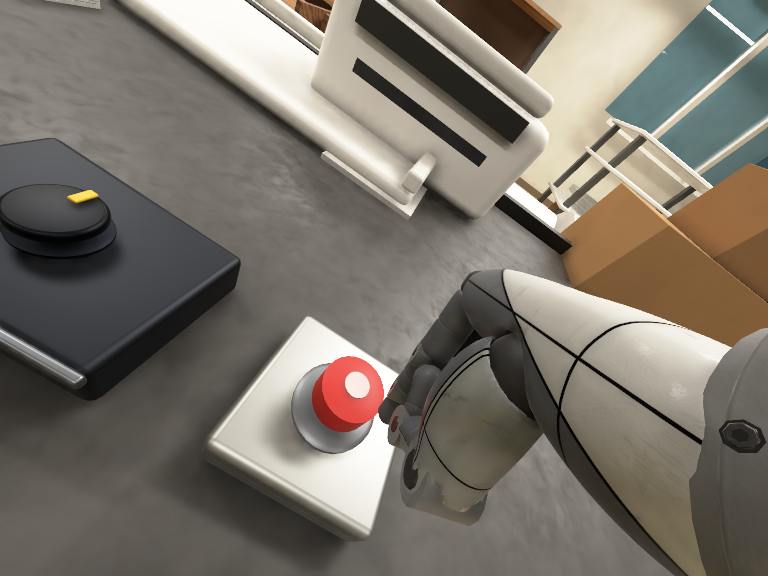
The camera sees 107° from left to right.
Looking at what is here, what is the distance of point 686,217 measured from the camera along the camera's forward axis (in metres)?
0.92

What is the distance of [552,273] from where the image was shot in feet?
3.01

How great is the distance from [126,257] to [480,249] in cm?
70.5

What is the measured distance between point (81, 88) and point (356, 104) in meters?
0.52

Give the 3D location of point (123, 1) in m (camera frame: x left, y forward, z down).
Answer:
(0.542, 0.592, -0.596)

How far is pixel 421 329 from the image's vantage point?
0.45m

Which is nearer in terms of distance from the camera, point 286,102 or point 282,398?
point 282,398

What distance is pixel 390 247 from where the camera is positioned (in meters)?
0.55

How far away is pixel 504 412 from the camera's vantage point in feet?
0.25

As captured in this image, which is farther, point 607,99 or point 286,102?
point 607,99

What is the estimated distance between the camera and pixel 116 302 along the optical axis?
0.725 feet

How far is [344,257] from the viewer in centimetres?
46.9

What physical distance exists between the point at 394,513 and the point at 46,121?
608 millimetres

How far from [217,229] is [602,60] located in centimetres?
637.8

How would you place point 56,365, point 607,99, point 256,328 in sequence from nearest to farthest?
point 56,365 → point 256,328 → point 607,99

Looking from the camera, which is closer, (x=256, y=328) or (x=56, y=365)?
(x=56, y=365)

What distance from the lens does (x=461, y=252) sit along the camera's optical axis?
2.265 ft

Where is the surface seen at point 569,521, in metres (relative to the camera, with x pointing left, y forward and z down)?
(-0.241, 0.370, 0.304)

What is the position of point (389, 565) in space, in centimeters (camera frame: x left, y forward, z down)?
(-0.5, 25.0, 24.4)

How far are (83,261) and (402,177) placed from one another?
1.918 feet

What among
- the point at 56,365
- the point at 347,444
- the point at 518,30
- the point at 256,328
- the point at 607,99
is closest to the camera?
the point at 56,365

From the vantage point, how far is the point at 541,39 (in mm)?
3151

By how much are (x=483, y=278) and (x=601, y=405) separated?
0.07 metres
